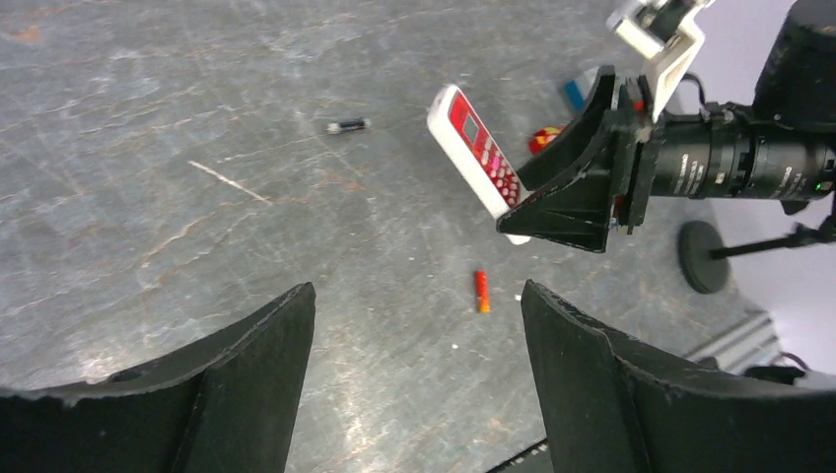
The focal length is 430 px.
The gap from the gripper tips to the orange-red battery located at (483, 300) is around thirty centimetres.
